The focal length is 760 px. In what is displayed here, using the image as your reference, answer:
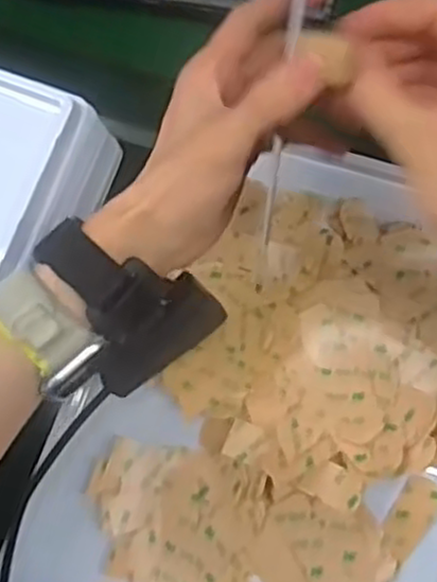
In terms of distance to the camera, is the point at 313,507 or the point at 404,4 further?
the point at 313,507

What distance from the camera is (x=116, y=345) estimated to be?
15.32 inches

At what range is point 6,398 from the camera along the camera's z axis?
1.166 feet

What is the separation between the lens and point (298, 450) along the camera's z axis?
1.381 ft

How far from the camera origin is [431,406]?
1.366 feet

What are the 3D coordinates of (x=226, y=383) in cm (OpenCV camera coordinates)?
(0.6, 5.0, 43.8)

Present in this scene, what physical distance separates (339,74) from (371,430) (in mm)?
195

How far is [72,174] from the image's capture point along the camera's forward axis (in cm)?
44.7

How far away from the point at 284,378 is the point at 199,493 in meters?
0.08

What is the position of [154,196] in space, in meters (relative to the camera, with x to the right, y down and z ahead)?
(-0.028, -0.044, 0.347)

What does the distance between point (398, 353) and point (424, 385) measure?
23mm

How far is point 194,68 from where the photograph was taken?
1.194 ft

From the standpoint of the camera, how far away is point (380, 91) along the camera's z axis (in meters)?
0.30

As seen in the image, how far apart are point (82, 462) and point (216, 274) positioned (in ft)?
0.42

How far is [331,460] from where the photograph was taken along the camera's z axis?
42.2cm

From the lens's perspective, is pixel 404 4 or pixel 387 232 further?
pixel 387 232

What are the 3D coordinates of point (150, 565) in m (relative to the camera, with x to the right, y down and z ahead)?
(-0.034, 0.145, 0.440)

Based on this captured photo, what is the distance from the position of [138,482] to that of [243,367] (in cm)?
8.5

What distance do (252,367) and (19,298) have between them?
145 mm

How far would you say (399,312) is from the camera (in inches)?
17.38

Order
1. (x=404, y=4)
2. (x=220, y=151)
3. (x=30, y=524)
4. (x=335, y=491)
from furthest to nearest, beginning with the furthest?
(x=30, y=524) → (x=335, y=491) → (x=220, y=151) → (x=404, y=4)

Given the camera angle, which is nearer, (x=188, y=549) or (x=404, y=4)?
(x=404, y=4)

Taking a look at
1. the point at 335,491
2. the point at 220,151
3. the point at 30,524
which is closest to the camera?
the point at 220,151
